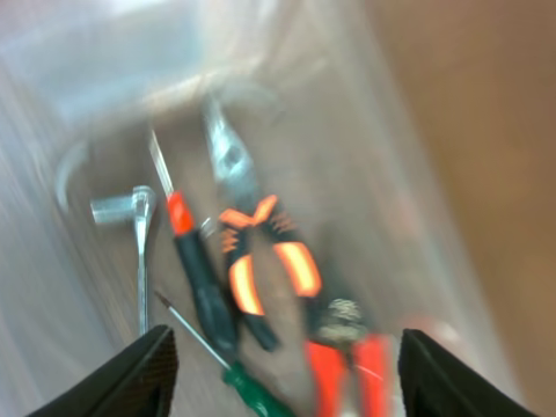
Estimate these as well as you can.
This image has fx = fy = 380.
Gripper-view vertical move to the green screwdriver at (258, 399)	down
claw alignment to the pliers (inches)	right: 1.5, then down: 4.6
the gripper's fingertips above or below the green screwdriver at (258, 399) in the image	above
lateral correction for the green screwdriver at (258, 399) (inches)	left: 0.7
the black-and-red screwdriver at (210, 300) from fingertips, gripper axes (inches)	left: 1.8, then down: 2.9, then forward: 4.3
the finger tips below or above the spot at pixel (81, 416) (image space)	above
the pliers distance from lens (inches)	9.9
